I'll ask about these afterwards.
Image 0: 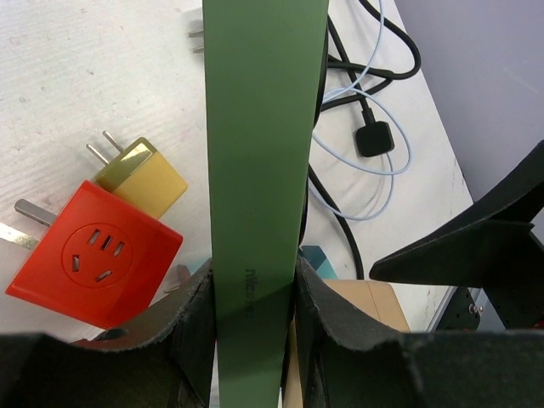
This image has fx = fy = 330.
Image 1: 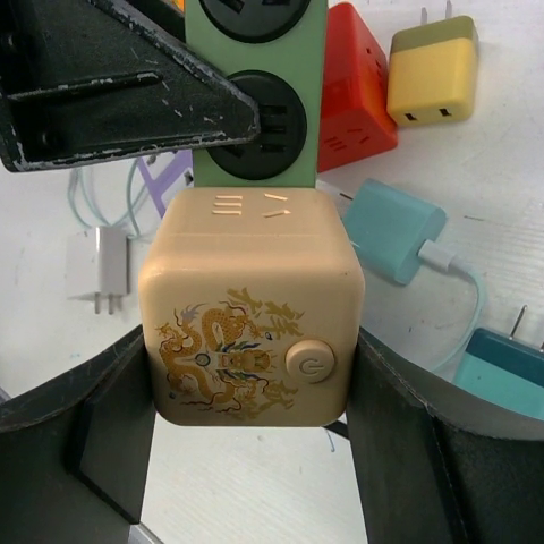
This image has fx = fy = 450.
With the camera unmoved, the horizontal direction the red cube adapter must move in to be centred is left.
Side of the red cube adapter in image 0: left.
